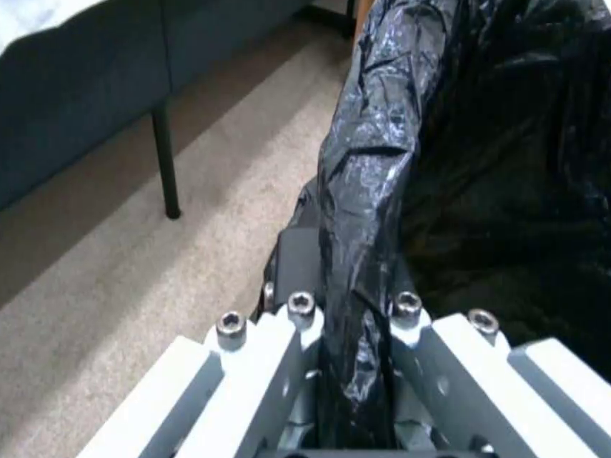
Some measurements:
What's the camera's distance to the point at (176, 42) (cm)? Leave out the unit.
49.0

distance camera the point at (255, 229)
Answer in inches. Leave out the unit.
25.8

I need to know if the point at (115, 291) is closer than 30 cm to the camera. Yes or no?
No.

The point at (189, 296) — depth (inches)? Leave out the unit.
21.8

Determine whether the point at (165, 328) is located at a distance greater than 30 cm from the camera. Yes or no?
Yes.

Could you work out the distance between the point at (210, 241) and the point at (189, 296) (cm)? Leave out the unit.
9.7

